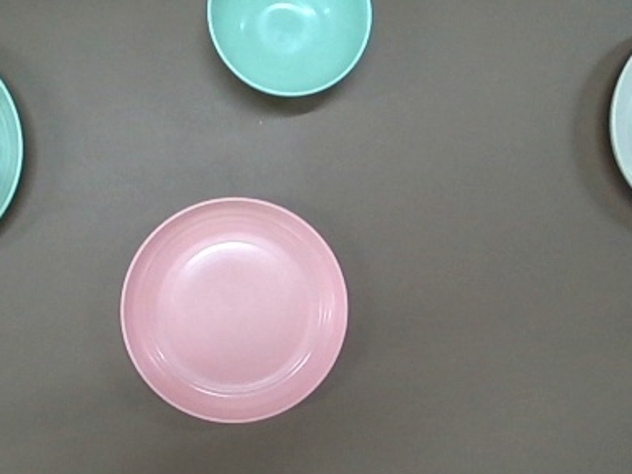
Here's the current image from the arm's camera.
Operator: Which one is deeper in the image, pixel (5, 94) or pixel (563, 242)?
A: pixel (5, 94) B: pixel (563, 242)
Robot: B
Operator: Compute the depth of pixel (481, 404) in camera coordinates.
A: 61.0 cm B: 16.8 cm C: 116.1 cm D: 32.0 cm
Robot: A
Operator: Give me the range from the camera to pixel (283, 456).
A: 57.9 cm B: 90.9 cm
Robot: A
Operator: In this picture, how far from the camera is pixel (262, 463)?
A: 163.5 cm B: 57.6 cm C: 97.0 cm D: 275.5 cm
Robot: B
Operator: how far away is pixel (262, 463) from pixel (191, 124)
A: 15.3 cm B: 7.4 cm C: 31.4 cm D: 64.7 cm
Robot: C
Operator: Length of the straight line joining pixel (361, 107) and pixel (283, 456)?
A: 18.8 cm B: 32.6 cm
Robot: B
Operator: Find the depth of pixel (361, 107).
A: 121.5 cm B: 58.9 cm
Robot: B
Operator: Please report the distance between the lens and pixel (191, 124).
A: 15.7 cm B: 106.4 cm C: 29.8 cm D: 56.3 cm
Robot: D
